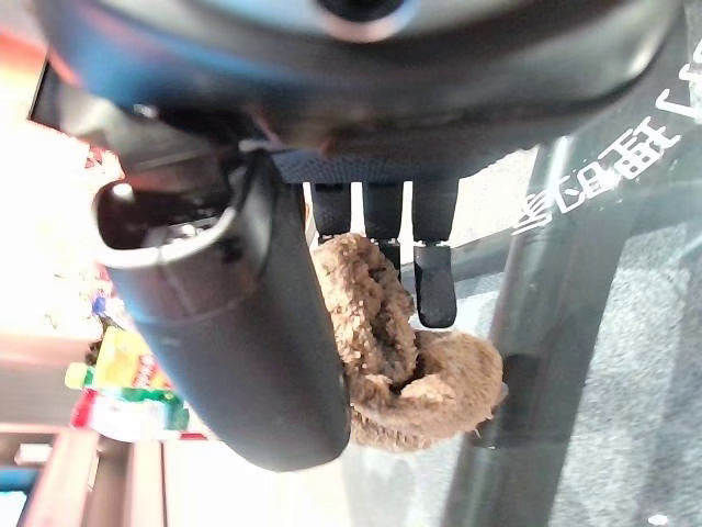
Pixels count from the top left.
- Where along the depth axis is point (329, 271), counting from the camera? No need to be exact.
- Roughly 108 millimeters from the viewpoint.
- How far is point (647, 157) away from point (329, 271)? No need to be exact.
- Looks like 160 millimeters.
- Could you estimate how far point (423, 305) is from the camera? No need to be exact.
- About 133 millimeters.
- How far into the scene is point (235, 88), counting from the camera? No need to be exact.
- The depth is 44 millimeters.
- Identify whichever of point (310, 32) and point (647, 157) lies farther from the camera.
- Point (647, 157), I'd say.
